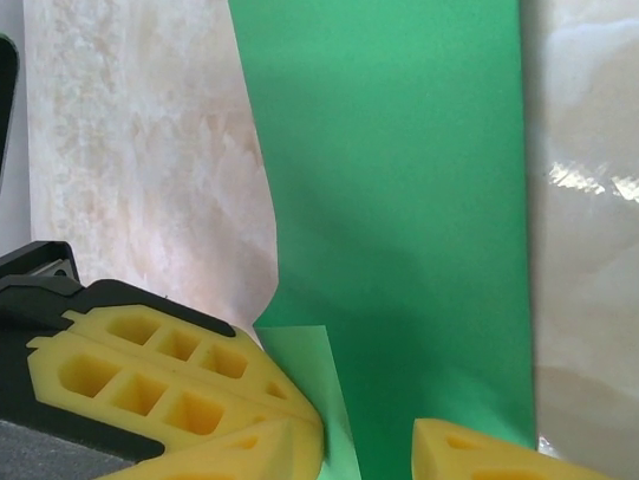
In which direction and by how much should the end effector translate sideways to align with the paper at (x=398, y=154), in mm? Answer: Around 12 millimetres right.
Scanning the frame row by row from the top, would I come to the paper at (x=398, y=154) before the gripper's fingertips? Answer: Yes.
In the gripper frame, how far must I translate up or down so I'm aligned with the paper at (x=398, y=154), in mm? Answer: The gripper should go 46 millimetres up.
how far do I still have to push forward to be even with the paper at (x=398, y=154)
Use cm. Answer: Roughly 4.9 centimetres ahead of the tips.
